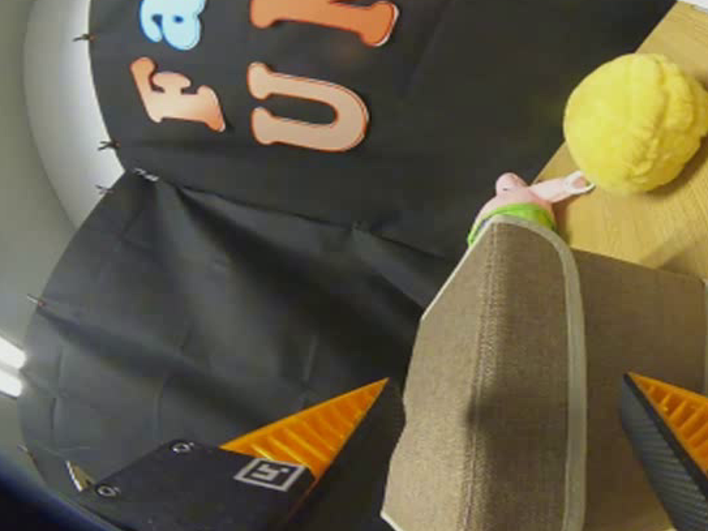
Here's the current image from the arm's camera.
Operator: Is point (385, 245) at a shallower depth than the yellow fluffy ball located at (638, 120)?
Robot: No.
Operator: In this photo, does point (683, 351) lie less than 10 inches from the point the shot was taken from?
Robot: Yes.
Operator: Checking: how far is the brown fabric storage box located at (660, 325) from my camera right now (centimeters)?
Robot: About 13.1 centimeters.
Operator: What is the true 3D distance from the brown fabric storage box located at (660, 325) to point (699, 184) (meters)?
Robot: About 0.130 meters.
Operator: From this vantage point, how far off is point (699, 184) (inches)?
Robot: About 6.3 inches.
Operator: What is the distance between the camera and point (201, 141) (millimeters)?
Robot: About 794 millimeters.
